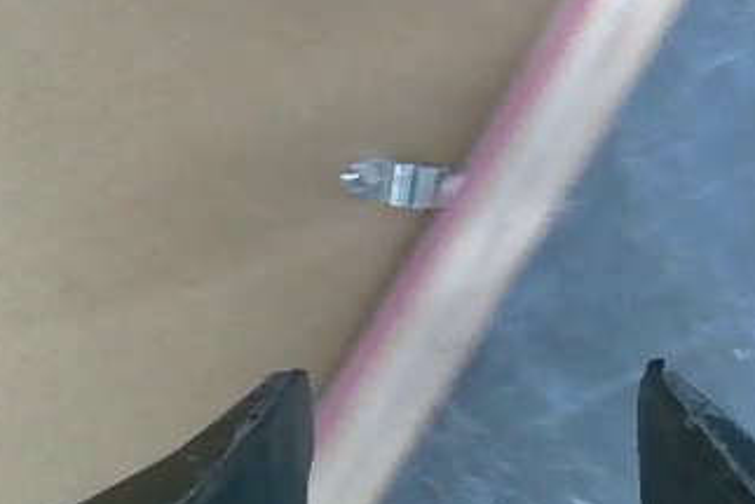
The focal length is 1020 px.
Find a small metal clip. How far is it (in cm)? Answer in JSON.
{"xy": [390, 181], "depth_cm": 18.5}
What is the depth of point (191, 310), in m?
0.178
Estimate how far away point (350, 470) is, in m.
0.196
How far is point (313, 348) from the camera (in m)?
0.188
